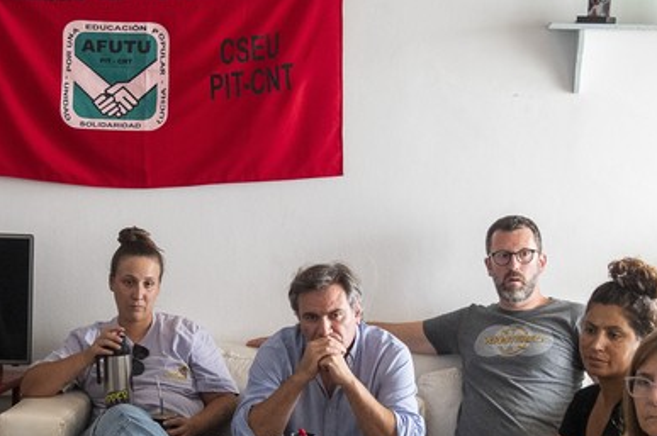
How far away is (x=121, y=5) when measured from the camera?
5.15 meters

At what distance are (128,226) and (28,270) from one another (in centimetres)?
45

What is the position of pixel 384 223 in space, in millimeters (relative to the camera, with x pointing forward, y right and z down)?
(5079, 189, 18)

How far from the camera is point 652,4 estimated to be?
497cm

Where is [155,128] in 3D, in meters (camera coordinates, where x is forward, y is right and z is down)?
(5.15, -0.60, -0.31)

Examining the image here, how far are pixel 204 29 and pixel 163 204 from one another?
2.02 feet

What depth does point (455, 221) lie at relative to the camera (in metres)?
5.05

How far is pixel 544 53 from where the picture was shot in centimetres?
501

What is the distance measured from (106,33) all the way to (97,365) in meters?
1.22

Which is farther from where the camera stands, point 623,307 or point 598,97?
point 598,97

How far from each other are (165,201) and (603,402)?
1864 mm

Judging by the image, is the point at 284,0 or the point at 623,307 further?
the point at 284,0

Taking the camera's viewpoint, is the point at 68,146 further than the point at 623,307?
Yes

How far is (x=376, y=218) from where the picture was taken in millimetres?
5082

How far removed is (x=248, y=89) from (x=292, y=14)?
0.29 m

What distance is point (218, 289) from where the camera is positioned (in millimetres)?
5145

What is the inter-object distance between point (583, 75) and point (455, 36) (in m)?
0.44

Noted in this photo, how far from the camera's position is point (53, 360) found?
468cm

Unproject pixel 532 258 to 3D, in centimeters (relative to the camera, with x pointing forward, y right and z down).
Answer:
(466, 63, 13)

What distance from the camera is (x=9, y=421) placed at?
435cm

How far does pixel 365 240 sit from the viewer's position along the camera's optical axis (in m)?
5.08
